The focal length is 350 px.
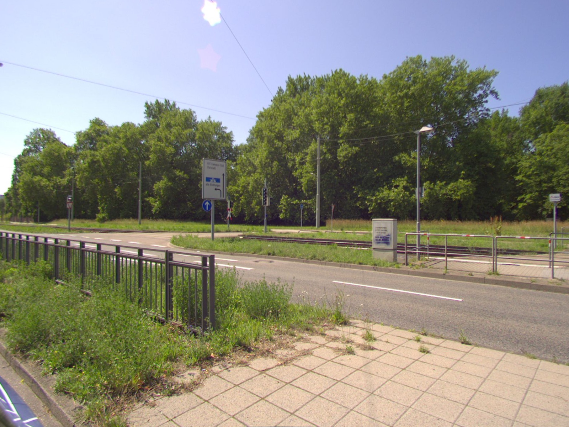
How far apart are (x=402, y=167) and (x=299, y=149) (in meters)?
15.2

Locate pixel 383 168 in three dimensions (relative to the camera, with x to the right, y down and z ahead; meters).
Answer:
(13.08, -5.78, 46.71)

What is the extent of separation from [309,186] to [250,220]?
2560 centimetres

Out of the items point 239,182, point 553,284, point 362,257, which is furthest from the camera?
point 239,182

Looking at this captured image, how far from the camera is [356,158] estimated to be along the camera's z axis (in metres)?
49.2

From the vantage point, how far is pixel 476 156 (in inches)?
1880

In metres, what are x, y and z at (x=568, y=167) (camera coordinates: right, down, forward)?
(32.08, -5.10, 40.21)

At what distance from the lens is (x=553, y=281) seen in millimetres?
8497

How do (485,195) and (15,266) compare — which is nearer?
(15,266)

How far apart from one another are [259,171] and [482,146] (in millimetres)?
30544

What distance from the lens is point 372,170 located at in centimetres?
4647

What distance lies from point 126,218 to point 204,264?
6469 centimetres

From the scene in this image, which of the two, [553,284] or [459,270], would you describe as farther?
[459,270]

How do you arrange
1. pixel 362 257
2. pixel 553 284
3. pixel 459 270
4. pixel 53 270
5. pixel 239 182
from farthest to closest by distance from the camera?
pixel 239 182, pixel 362 257, pixel 459 270, pixel 553 284, pixel 53 270

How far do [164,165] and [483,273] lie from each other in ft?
220

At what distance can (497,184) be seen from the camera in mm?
45008

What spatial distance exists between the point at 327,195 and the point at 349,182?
4.56 metres

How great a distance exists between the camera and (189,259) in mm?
14094

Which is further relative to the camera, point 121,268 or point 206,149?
point 206,149

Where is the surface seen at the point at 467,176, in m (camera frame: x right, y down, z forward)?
(22.81, -4.45, 44.33)

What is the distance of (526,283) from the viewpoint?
28.5 feet

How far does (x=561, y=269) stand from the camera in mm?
10332

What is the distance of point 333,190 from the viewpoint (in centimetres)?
4650
